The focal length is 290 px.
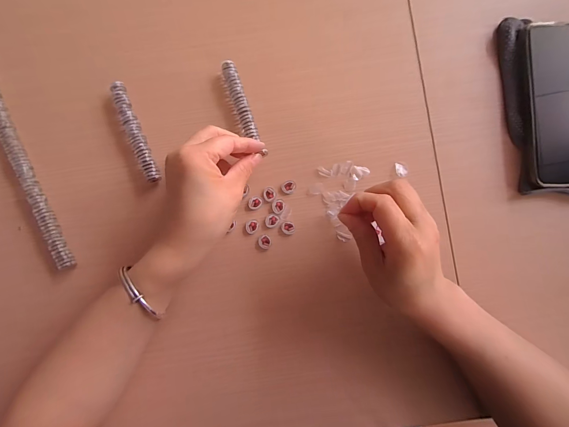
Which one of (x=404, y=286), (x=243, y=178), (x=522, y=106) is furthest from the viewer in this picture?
(x=522, y=106)

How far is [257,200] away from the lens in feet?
0.990

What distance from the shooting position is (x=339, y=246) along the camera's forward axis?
300 mm

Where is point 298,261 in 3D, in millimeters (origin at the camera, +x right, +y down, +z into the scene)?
(15, 50, 303)

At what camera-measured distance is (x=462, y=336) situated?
0.768 ft

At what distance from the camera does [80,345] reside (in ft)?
0.768

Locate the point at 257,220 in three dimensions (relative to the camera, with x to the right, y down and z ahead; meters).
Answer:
(-0.027, 0.007, 0.301)

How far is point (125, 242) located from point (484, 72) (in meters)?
0.422

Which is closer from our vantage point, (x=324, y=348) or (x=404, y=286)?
(x=404, y=286)

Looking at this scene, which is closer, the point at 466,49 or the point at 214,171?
the point at 214,171

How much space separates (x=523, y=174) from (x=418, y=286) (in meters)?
0.184

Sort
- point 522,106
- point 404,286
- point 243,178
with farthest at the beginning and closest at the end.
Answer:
1. point 522,106
2. point 243,178
3. point 404,286

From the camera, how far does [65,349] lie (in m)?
0.233

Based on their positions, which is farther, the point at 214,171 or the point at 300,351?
the point at 300,351

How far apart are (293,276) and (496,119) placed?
26.8 centimetres

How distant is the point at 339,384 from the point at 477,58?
1.216 feet

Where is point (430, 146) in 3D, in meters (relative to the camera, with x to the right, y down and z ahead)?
(0.152, -0.070, 0.305)

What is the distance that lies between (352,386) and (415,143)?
256mm

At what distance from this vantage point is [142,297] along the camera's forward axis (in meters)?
0.238

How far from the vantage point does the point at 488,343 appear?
9.35 inches

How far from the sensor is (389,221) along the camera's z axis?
0.694ft

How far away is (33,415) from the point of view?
8.67 inches

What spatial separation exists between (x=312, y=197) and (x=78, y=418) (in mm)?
276
